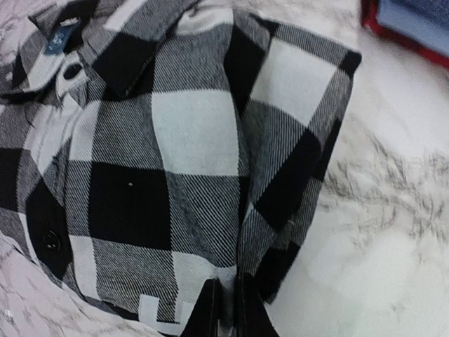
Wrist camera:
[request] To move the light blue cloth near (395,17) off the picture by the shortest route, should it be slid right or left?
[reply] right
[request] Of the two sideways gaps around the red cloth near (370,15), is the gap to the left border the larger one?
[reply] yes
